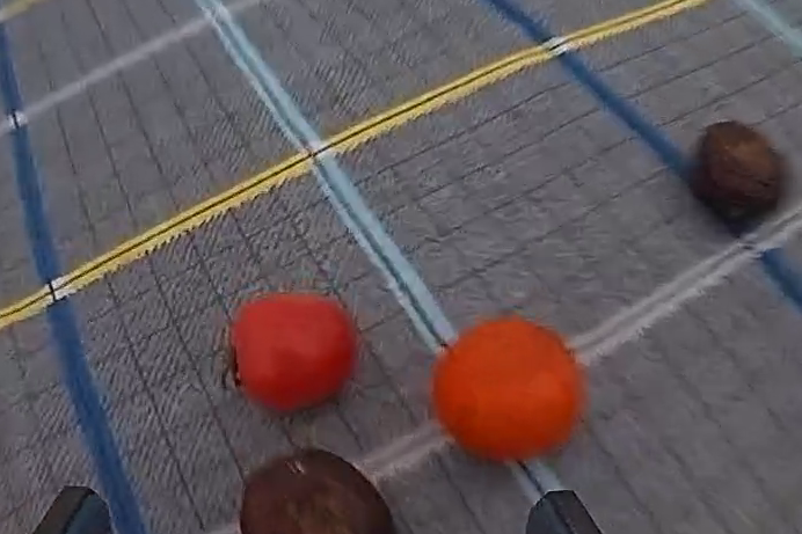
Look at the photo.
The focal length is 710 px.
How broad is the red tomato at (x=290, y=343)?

3.3cm

